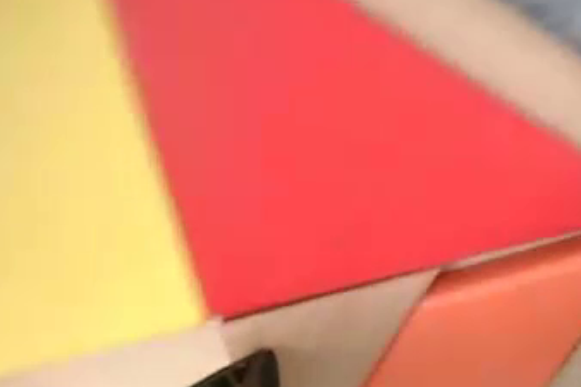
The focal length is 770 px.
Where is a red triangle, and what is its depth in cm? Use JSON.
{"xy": [337, 160], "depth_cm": 10.7}
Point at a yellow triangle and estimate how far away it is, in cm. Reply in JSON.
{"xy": [24, 241], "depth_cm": 11.3}
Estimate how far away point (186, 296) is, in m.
0.12
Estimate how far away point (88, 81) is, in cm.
10.4
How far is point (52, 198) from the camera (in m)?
0.11
